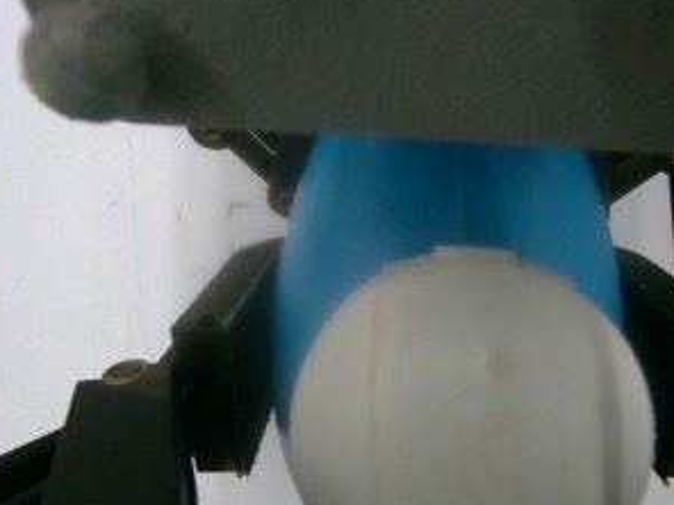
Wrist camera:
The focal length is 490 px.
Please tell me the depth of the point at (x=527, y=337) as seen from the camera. Roughly 5.9 cm.
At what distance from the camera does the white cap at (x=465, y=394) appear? The depth is 5.6 cm.
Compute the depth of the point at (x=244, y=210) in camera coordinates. Approximately 28.3 cm.
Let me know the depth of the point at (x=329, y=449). About 6.1 cm from the camera.
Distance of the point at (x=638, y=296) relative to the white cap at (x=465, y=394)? Around 4.6 cm, point to point.
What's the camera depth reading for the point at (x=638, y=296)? Around 8.1 cm.
